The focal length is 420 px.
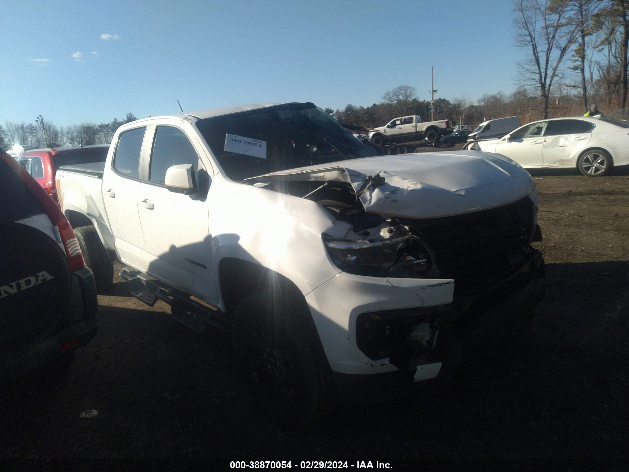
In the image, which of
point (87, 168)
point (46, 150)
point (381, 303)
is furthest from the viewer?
point (46, 150)

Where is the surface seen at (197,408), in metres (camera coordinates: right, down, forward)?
(-0.78, 1.15, 2.77)

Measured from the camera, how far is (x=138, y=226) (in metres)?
3.83

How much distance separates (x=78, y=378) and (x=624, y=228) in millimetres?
7079

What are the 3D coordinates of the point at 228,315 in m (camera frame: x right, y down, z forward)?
(-0.62, 0.58, 3.03)

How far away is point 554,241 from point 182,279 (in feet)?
16.5

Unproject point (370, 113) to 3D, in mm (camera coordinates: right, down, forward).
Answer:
(6024, -13269, 44906)

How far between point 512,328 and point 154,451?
222 centimetres

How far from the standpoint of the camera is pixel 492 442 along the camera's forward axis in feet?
7.50

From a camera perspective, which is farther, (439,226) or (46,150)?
(46,150)

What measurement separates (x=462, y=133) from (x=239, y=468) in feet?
129

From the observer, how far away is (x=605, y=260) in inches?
193

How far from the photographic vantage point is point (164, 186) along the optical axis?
3.44 metres

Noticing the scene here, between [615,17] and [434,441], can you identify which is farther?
[615,17]

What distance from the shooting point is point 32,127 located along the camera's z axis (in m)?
32.5

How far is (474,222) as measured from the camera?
239cm

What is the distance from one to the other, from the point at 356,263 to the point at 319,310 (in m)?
0.29

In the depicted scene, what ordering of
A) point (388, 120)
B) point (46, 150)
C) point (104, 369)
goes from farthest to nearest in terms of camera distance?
1. point (388, 120)
2. point (46, 150)
3. point (104, 369)

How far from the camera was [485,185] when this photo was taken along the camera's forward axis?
247cm

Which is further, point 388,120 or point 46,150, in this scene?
point 388,120

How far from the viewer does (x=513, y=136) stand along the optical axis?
39.1ft

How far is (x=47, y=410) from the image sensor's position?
291 centimetres

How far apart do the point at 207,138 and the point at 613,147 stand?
10.5 meters
